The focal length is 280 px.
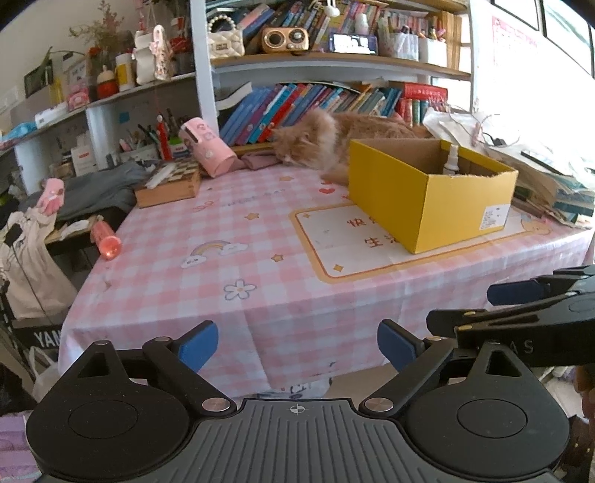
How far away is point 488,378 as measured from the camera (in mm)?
61

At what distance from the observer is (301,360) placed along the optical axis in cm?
37.6

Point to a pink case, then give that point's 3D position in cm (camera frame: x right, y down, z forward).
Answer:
(208, 152), at (-22.9, -26.1, 63.9)

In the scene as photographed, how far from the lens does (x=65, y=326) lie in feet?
0.902

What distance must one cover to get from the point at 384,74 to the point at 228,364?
112.7 centimetres

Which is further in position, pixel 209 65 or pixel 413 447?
pixel 209 65

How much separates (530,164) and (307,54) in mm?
672

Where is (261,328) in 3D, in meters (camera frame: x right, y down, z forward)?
(-0.045, 0.086, 0.323)

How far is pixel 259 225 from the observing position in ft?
1.514

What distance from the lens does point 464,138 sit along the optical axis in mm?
678

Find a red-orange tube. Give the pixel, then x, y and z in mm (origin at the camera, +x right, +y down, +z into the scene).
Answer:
(106, 240), at (-323, -26, 385)

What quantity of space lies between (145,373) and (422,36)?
1049mm

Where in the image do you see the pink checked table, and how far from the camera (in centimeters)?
(238, 260), 38.2 centimeters

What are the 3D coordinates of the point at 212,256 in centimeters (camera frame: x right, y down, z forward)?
(-12.7, 0.1, 39.4)

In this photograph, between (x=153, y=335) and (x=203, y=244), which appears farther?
(x=203, y=244)

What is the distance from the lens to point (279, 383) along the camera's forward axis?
0.406 meters

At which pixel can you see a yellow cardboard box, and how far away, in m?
(428, 200), 0.324 m

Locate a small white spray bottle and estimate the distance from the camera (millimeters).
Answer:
(451, 160), 478 millimeters

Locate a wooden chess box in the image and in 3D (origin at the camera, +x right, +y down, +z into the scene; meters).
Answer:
[167,186], at (-0.296, -0.157, 0.565)

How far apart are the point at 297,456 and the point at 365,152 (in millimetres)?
454

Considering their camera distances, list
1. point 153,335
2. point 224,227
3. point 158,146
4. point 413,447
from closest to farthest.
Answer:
point 413,447, point 153,335, point 224,227, point 158,146

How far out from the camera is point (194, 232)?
1.510ft

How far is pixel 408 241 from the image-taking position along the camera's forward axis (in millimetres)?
380
